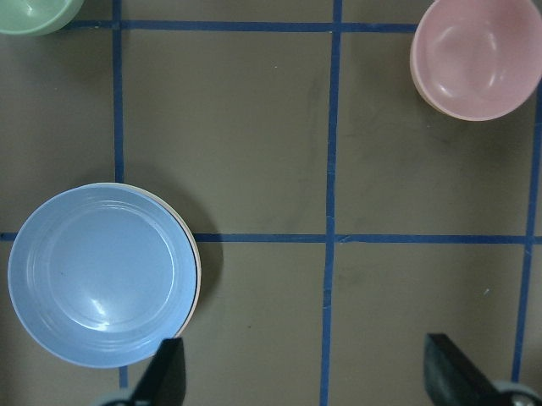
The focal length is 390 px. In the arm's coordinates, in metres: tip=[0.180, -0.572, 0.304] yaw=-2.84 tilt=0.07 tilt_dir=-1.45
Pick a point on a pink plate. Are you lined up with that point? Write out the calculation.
Pink plate: at (477, 50)
Going straight down, the gripper lands at: (280, 241)
Gap right in the picture ≈ 0.222 m
Gap up in the picture ≈ 0.211 m
Picture right, in the arm's axes = (cos(yaw), sin(yaw)) = (cos(-2.84), sin(-2.84)) = (-0.955, -0.297)
Picture up, in the arm's axes = (-sin(yaw), cos(yaw)) = (0.297, -0.955)
Move = gap right × picture right + gap up × picture up = 0.222 × (-0.955, -0.297) + 0.211 × (0.297, -0.955) = (-0.149, -0.267) m
Target = tip + move = (0.180, -0.572) + (-0.149, -0.267) = (0.031, -0.839) m
Distance to move = √((-0.149)² + (-0.267)²) = 0.306 m
Lined up (within 0.02 m)? 0.306 ≥ 0.02, so no
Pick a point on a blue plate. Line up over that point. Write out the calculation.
Blue plate: at (104, 264)
Going straight down, the gripper lands at: (280, 241)
Gap right in the picture ≈ -0.208 m
Gap up in the picture ≈ -0.022 m
Picture right, in the arm's axes = (cos(yaw), sin(yaw)) = (cos(-2.84), sin(-2.84)) = (-0.955, -0.297)
Picture up, in the arm's axes = (-sin(yaw), cos(yaw)) = (0.297, -0.955)
Move = gap right × picture right + gap up × picture up = -0.208 × (-0.955, -0.297) + (-0.022) × (0.297, -0.955) = (0.192, 0.083) m
Target = tip + move = (0.180, -0.572) + (0.192, 0.083) = (0.372, -0.489) m
Distance to move = √(0.192² + 0.083²) = 0.209 m
Lined up before moving (within 0.02 m)? 0.209 ≥ 0.02, so no
